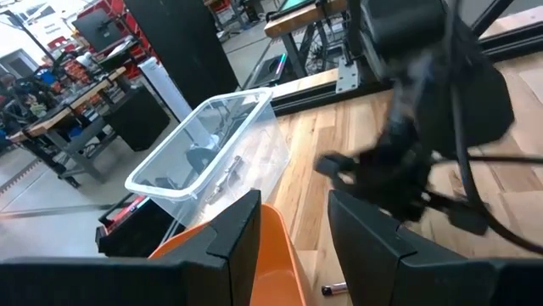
[request] How much more must the gripper move forward for its fingers to be level with the orange bin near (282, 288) (cm)?
[reply] 18.3
